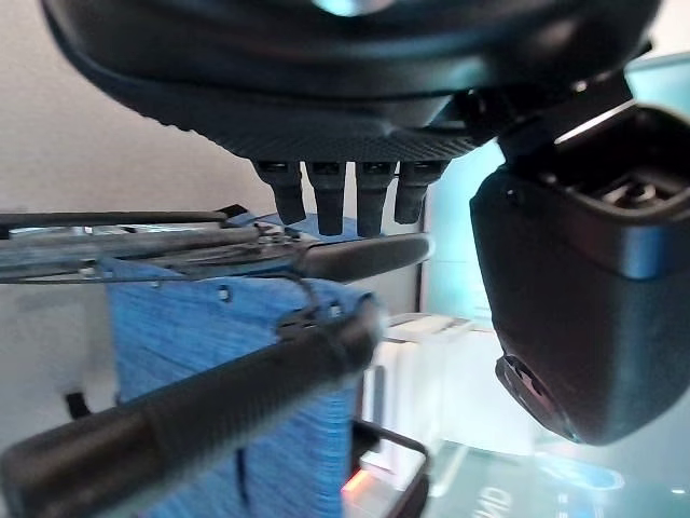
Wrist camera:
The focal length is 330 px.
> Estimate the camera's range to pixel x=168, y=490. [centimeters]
8.3 cm
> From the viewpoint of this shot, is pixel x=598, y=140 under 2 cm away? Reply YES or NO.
NO
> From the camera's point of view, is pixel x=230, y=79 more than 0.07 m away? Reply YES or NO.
NO
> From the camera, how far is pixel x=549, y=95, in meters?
0.049 m
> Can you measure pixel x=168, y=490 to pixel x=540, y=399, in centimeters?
9.4 cm
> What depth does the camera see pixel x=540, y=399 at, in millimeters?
71 mm
